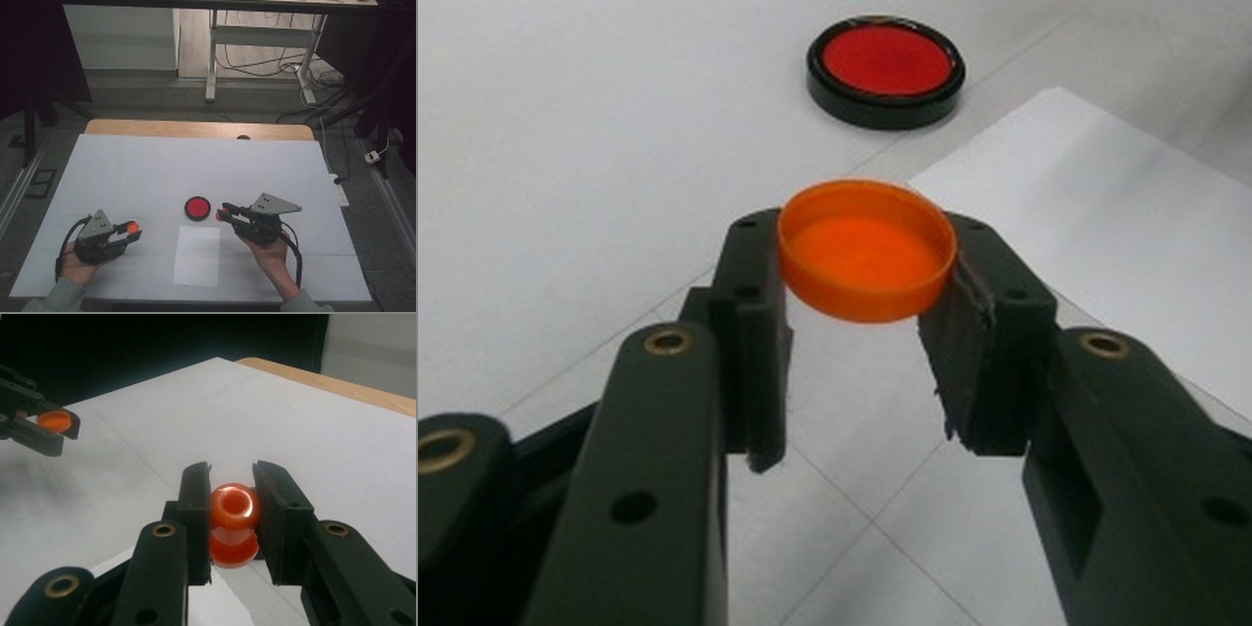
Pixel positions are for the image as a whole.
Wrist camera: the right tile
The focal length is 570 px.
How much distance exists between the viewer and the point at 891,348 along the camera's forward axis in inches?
6.82

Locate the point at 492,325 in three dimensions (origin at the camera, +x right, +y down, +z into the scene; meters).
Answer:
(-0.103, 0.004, 0.166)

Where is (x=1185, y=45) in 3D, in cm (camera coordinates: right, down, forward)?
(18.0, -13.7, 29.4)

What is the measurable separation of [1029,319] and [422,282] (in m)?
0.183

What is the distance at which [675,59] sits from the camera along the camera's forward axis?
0.254 meters

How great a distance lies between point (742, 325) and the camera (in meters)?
0.079

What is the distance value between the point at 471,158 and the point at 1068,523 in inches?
9.11

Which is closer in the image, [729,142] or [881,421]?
[881,421]

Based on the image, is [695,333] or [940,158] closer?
[695,333]

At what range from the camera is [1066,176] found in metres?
0.226

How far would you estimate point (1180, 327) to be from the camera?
18.7 cm

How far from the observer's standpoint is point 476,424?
2.35 inches

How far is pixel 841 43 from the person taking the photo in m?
0.248

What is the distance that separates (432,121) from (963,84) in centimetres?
22.5

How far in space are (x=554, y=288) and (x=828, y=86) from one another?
133 mm

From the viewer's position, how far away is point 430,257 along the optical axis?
0.178m

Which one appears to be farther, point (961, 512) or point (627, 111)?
point (627, 111)
